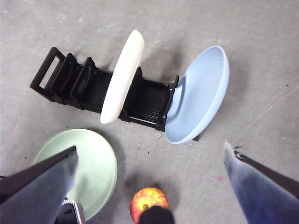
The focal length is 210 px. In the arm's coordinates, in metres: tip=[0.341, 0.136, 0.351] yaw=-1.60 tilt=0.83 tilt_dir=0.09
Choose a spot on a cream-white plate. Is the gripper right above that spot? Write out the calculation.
Cream-white plate: at (124, 77)
Where the gripper would land: (172, 194)
Error right in the picture ~ -0.066 m
Error up in the picture ~ 0.163 m
Picture right, in the arm's axes = (cos(yaw), sin(yaw)) = (cos(-1.60), sin(-1.60)) = (-0.029, -1.000)
Picture up, in the arm's axes = (-sin(yaw), cos(yaw)) = (1.000, -0.029)
Move = error right * picture right + error up * picture up = -0.066 * (-0.029, -1.000) + 0.163 * (1.000, -0.029) = (0.165, 0.061) m
New position = tip + move = (0.341, 0.136) + (0.165, 0.061) = (0.506, 0.197) m
Length of the move = sqrt(0.165**2 + 0.061**2) = 0.176 m
Lined up (within 0.02 m)? 0.176 >= 0.02, so no
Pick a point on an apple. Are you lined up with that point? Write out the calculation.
Apple: at (147, 201)
Where the gripper would land: (172, 194)
Error right in the picture ~ -0.042 m
Error up in the picture ~ -0.016 m
Picture right, in the arm's axes = (cos(yaw), sin(yaw)) = (cos(-1.60), sin(-1.60)) = (-0.029, -1.000)
Picture up, in the arm's axes = (-sin(yaw), cos(yaw)) = (1.000, -0.029)
Move = error right * picture right + error up * picture up = -0.042 * (-0.029, -1.000) + (-0.016) * (1.000, -0.029) = (-0.015, 0.042) m
New position = tip + move = (0.341, 0.136) + (-0.015, 0.042) = (0.326, 0.178) m
Length of the move = sqrt((-0.015)**2 + 0.042**2) = 0.045 m
Lined up (within 0.02 m)? 0.045 >= 0.02, so no
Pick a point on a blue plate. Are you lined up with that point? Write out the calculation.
Blue plate: at (198, 93)
Where the gripper would land: (172, 194)
Error right in the picture ~ 0.063 m
Error up in the picture ~ 0.186 m
Picture right, in the arm's axes = (cos(yaw), sin(yaw)) = (cos(-1.60), sin(-1.60)) = (-0.029, -1.000)
Picture up, in the arm's axes = (-sin(yaw), cos(yaw)) = (1.000, -0.029)
Move = error right * picture right + error up * picture up = 0.063 * (-0.029, -1.000) + 0.186 * (1.000, -0.029) = (0.184, -0.068) m
New position = tip + move = (0.341, 0.136) + (0.184, -0.068) = (0.525, 0.068) m
Length of the move = sqrt(0.184**2 + (-0.068)**2) = 0.196 m
Lined up (within 0.02 m)? 0.196 >= 0.02, so no
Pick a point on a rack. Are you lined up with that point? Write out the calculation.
Rack: at (84, 84)
Where the gripper would land: (172, 194)
Error right in the picture ~ -0.210 m
Error up in the picture ~ 0.257 m
Picture right, in the arm's axes = (cos(yaw), sin(yaw)) = (cos(-1.60), sin(-1.60)) = (-0.029, -1.000)
Picture up, in the arm's axes = (-sin(yaw), cos(yaw)) = (1.000, -0.029)
Move = error right * picture right + error up * picture up = -0.210 * (-0.029, -1.000) + 0.257 * (1.000, -0.029) = (0.263, 0.203) m
New position = tip + move = (0.341, 0.136) + (0.263, 0.203) = (0.604, 0.339) m
Length of the move = sqrt(0.263**2 + 0.203**2) = 0.332 m
Lined up (within 0.02 m)? 0.332 >= 0.02, so no
